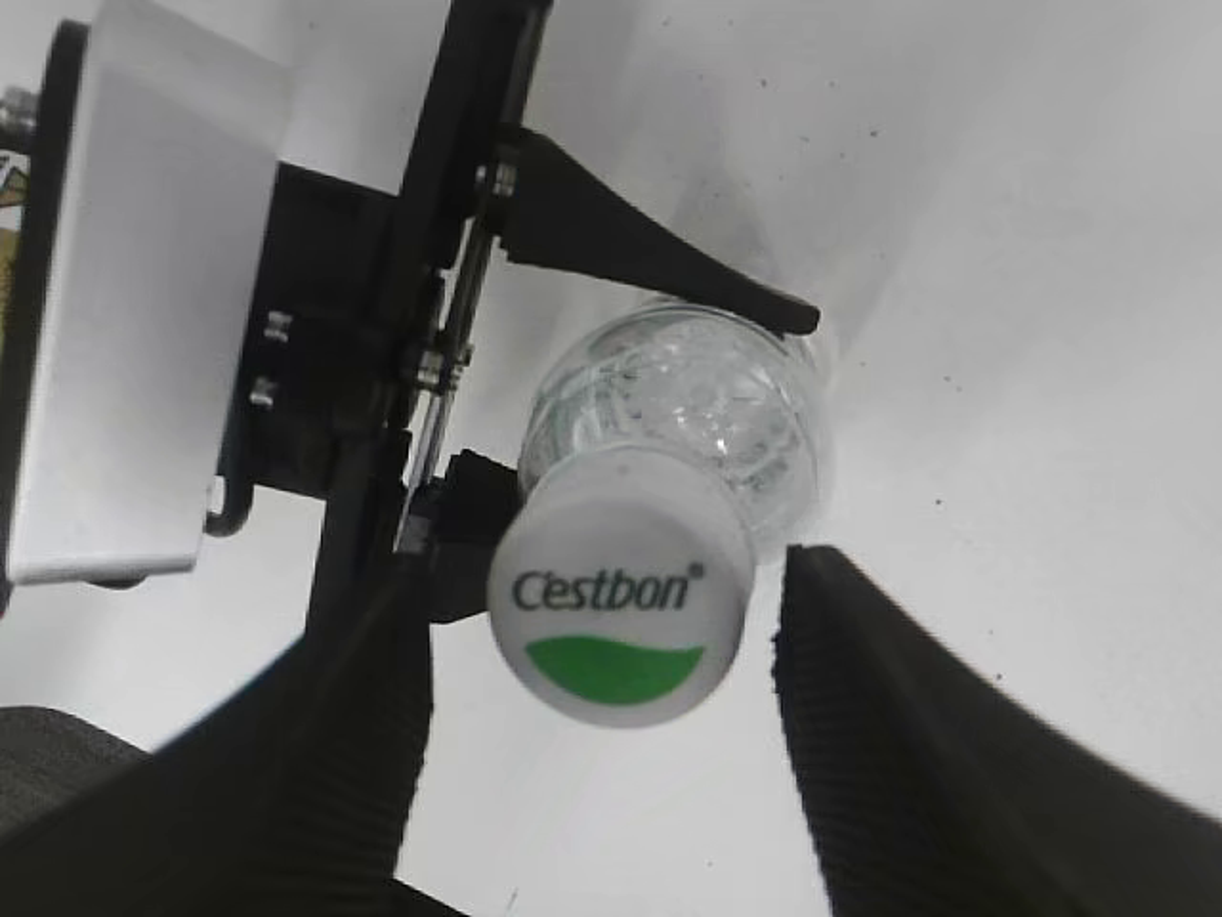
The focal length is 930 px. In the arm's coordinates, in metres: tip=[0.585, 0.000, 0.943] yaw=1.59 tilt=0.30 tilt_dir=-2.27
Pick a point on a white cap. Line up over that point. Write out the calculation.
White cap: at (621, 581)
Where the gripper would land: (606, 620)
Gap right in the image ≈ 0.005 m
Gap up in the image ≈ 0.011 m
Image right, in the arm's axes = (cos(yaw), sin(yaw)) = (cos(1.59), sin(1.59)) = (-0.019, 1.000)
Image up, in the arm's axes = (-sin(yaw), cos(yaw)) = (-1.000, -0.019)
Move = gap right × image right + gap up × image up = 0.005 × (-0.019, 1.000) + 0.011 × (-1.000, -0.019) = (-0.011, 0.005) m
New position = tip + move = (0.585, 0.000) + (-0.011, 0.005) = (0.574, 0.005) m
Distance to move = √((-0.011)² + 0.005²) = 0.012 m
Already lined up (within 0.02 m)? 0.012 < 0.02, so yes
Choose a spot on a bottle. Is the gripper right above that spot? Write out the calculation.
Bottle: at (673, 469)
Where the gripper would land: (606, 620)
Gap right in the image ≈ 0.009 m
Gap up in the image ≈ 0.022 m
Image right, in the arm's axes = (cos(yaw), sin(yaw)) = (cos(1.59), sin(1.59)) = (-0.019, 1.000)
Image up, in the arm's axes = (-sin(yaw), cos(yaw)) = (-1.000, -0.019)
Move = gap right × image right + gap up × image up = 0.009 × (-0.019, 1.000) + 0.022 × (-1.000, -0.019) = (-0.022, 0.009) m
New position = tip + move = (0.585, 0.000) + (-0.022, 0.009) = (0.563, 0.009) m
Distance to move = √((-0.022)² + 0.009²) = 0.024 m
Lined up (within 0.02 m)? 0.024 ≥ 0.02, so no
